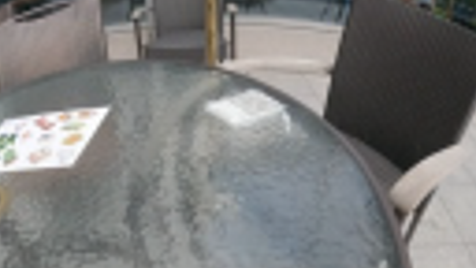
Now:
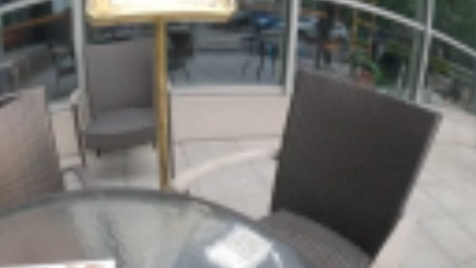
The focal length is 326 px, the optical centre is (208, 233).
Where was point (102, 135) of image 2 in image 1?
[163, 50]
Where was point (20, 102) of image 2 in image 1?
[73, 8]
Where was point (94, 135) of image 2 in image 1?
[155, 49]
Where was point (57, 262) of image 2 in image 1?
[56, 111]
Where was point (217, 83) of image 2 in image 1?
[290, 18]
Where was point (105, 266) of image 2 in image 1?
[98, 112]
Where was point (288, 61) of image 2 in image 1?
hidden
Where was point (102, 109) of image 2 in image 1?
[168, 30]
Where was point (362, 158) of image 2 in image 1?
[418, 78]
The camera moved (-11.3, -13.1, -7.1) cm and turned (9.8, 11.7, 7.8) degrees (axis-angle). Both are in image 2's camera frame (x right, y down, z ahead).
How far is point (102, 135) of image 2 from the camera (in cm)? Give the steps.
Match in image 1: (163, 50)
Lens distortion: too large to triangulate
Depth by eye ≈ 188.6 cm
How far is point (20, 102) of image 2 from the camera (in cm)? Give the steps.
Match in image 1: (73, 8)
Lens distortion: too large to triangulate
Depth by eye ≈ 106.1 cm
